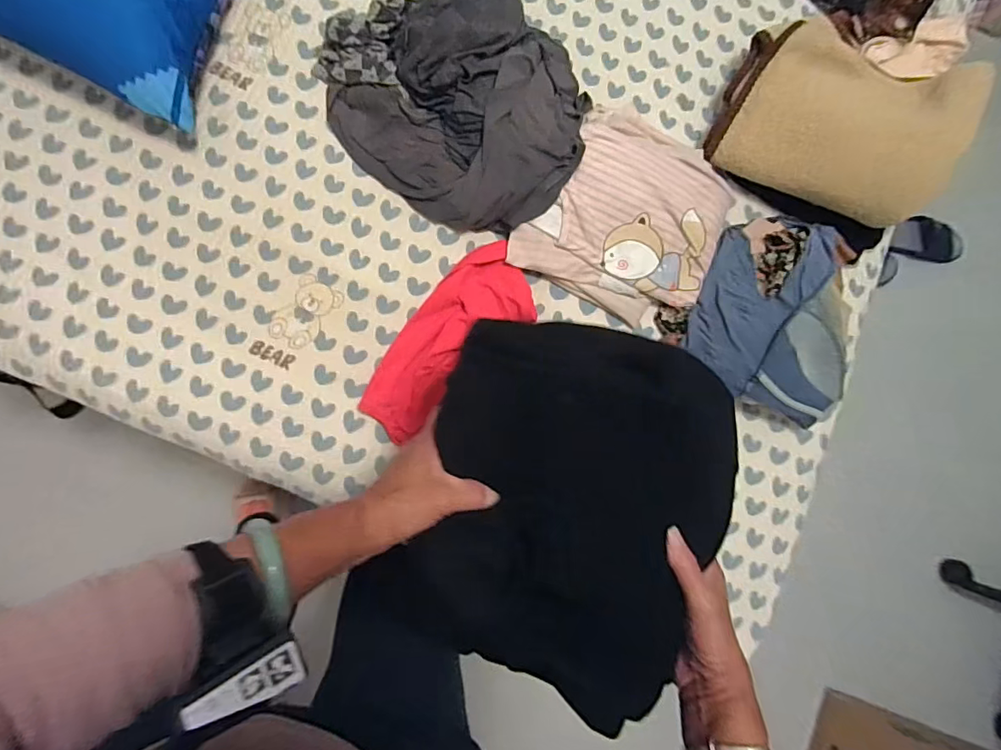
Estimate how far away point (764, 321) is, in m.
0.69
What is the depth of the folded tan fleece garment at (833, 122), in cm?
71.5
